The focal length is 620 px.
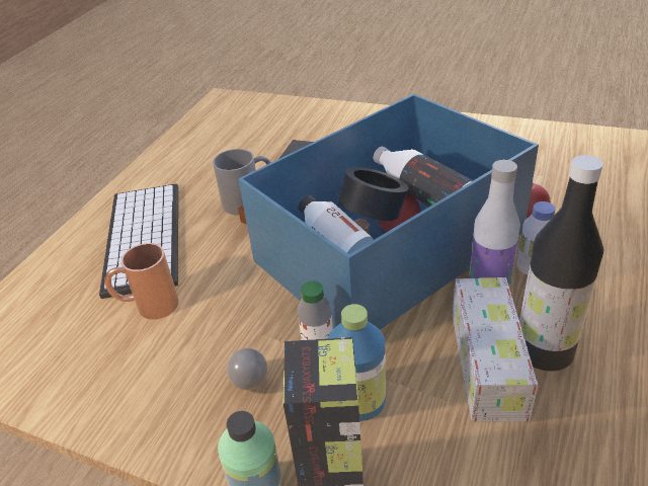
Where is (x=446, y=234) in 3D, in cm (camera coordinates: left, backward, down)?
(-17.7, -91.2, -1.3)

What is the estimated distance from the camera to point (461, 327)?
0.847 m

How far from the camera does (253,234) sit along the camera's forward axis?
100.4 centimetres

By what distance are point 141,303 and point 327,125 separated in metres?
0.657

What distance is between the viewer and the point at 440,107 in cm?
108.1

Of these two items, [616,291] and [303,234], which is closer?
[303,234]

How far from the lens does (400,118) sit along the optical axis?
1.126m

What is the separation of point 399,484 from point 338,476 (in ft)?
0.372

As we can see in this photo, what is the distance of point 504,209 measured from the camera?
837 millimetres

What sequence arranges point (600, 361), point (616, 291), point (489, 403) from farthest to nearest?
point (616, 291)
point (600, 361)
point (489, 403)

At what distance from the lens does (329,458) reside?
0.630 metres

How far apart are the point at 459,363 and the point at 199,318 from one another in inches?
15.56

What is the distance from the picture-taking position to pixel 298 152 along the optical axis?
1.001m

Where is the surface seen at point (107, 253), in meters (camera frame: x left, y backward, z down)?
(0.386, -1.082, 0.019)

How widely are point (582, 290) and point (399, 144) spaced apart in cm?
49.8

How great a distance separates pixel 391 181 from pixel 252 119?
56.0 centimetres

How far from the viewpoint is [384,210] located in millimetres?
953

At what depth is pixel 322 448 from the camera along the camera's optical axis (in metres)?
0.618

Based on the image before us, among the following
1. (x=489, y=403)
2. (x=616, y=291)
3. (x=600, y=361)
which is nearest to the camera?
(x=489, y=403)

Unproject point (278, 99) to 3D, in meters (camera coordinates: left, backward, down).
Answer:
(0.112, -1.530, -0.356)

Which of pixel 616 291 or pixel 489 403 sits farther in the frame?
pixel 616 291

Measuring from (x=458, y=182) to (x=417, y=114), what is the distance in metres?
0.226
